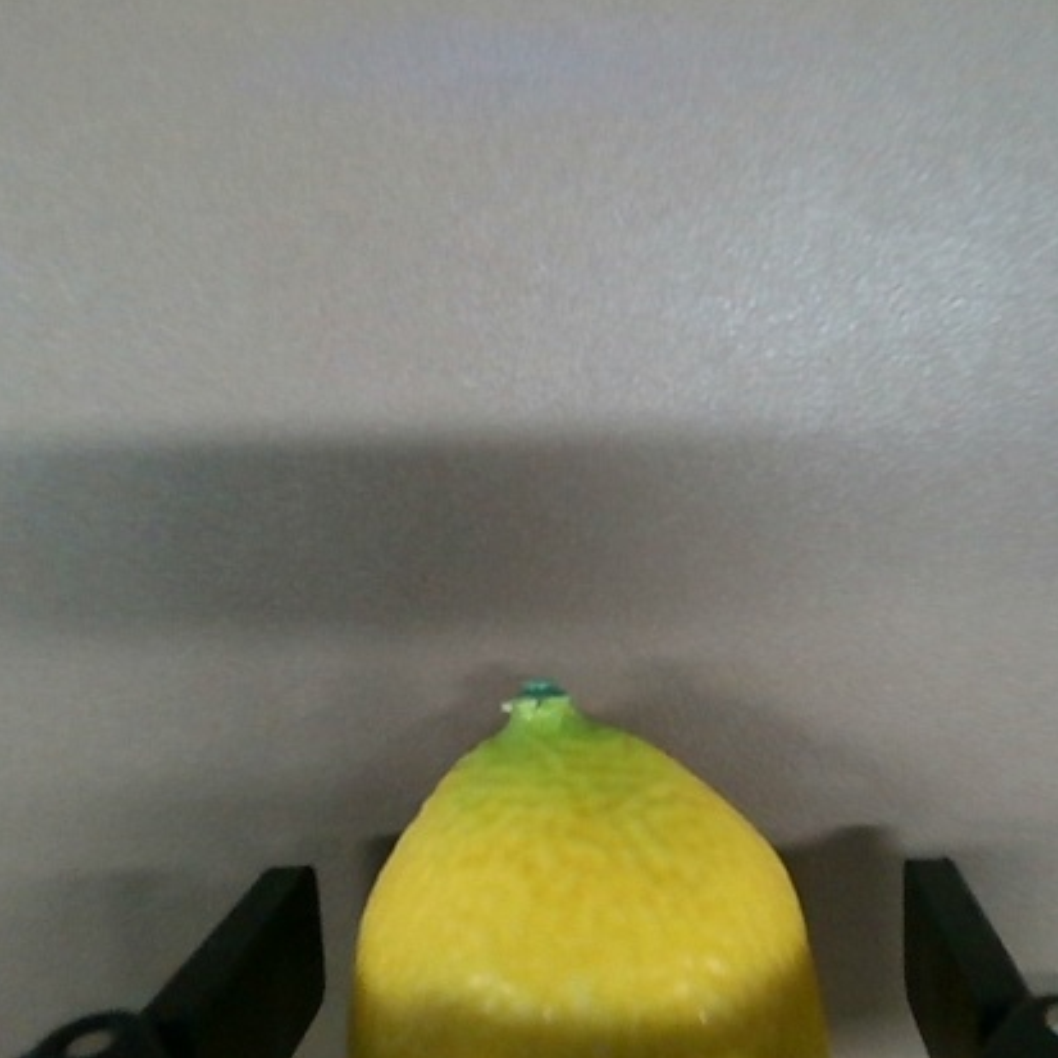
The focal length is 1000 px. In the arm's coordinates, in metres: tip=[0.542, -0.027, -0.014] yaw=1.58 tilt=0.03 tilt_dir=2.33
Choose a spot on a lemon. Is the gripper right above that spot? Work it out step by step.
Lemon: pixel (587, 944)
Going straight down, the gripper lands at: (614, 877)
Gap right in the picture ≈ 0.000 m
Gap up in the picture ≈ 0.019 m, after correcting for the viewing angle (in raw pixels, the point is below the landing spot)
Picture right, in the arm's axes = (cos(yaw), sin(yaw)) = (cos(1.58), sin(1.58)) = (-0.009, 1.000)
Picture up, in the arm's axes = (-sin(yaw), cos(yaw)) = (-1.000, -0.009)
Move = gap right * picture right + gap up * picture up = 0.000 * (-0.009, 1.000) + 0.019 * (-1.000, -0.009) = (-0.019, 0.000) m
Goal = tip + move = (0.542, -0.027) + (-0.019, 0.000) = (0.523, -0.027) m
Distance to move = sqrt((-0.019)^2 + 0.000^2) = 0.019 m
Lined up (within 0.02 m)? 0.019 < 0.02, so yes
